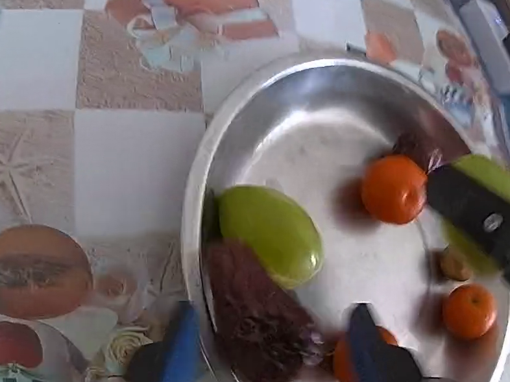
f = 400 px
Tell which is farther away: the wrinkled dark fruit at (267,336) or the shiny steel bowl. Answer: the shiny steel bowl
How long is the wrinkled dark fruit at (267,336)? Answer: It measures roughly 5.1 cm.
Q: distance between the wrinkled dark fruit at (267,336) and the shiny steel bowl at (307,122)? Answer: Around 13.4 cm, point to point.
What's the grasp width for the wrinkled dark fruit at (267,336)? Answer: Around 3.1 cm across.
